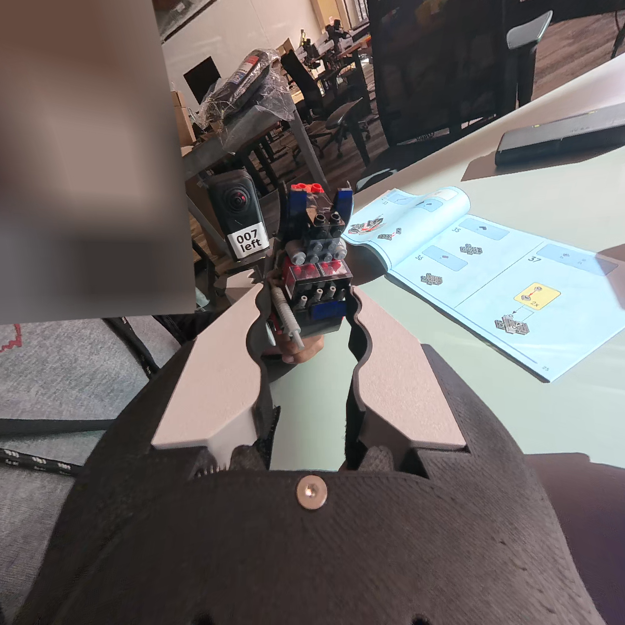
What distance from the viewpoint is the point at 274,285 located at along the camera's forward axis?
146 millimetres

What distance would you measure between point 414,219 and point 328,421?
26.0cm

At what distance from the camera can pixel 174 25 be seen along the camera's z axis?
15.615 ft

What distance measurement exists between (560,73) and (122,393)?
334.2 centimetres

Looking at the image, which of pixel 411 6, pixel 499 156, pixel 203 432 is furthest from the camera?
pixel 411 6

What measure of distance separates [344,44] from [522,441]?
172.32 inches

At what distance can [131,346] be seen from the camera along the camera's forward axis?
26.2 centimetres

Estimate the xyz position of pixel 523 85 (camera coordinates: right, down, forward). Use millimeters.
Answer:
(659, -709, 819)

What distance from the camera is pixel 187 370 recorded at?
0.081 metres

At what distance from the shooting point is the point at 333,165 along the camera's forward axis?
9.764 feet

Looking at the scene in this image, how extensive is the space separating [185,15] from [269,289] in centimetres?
729.2

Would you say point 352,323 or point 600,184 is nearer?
point 352,323

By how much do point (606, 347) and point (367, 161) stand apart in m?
1.317

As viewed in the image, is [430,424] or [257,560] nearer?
[257,560]

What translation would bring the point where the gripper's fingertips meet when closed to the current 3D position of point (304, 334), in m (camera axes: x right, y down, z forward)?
(-0.003, 0.028, 0.002)

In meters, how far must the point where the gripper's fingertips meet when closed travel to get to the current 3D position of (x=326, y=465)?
0.168

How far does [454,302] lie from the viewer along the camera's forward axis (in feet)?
0.886

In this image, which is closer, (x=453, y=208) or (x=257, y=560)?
(x=257, y=560)

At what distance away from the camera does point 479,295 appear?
0.263 meters

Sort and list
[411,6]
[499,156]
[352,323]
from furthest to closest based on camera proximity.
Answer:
[411,6]
[499,156]
[352,323]

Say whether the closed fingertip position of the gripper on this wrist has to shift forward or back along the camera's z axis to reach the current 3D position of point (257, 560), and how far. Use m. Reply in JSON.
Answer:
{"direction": "back", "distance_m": 0.111}

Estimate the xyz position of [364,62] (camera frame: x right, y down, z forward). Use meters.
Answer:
(0.929, -4.453, 4.661)

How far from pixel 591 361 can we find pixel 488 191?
25.6cm

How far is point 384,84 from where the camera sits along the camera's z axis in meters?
1.132

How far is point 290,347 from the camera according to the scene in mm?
262

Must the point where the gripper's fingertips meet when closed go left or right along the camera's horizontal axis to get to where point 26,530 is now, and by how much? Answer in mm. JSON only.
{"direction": "left", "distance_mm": 163}

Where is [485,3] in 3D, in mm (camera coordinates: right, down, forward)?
(565, -1008, 854)
